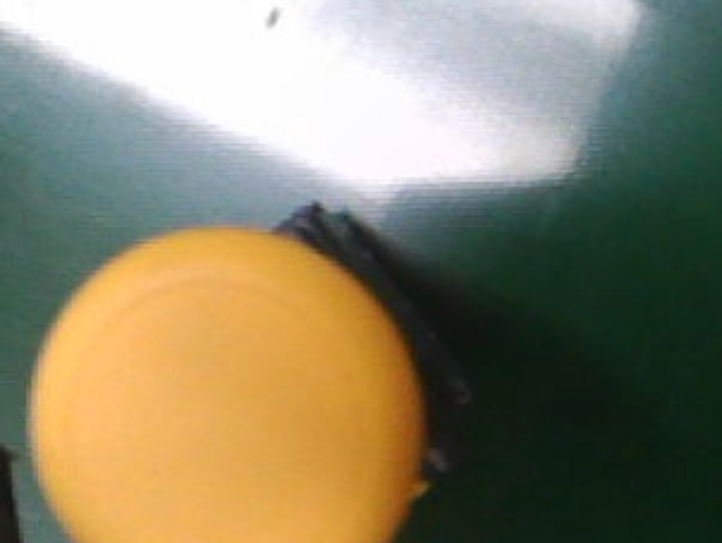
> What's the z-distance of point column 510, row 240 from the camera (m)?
roughly 0.183 meters
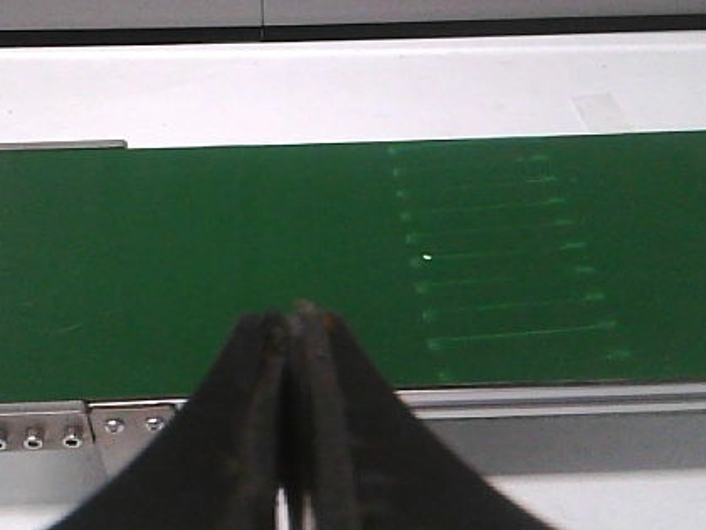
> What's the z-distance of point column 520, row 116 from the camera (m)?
roughly 0.564 meters
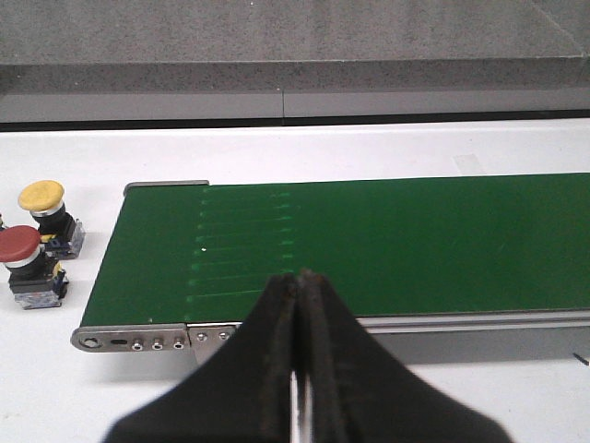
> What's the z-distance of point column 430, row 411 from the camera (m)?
roughly 0.062 meters
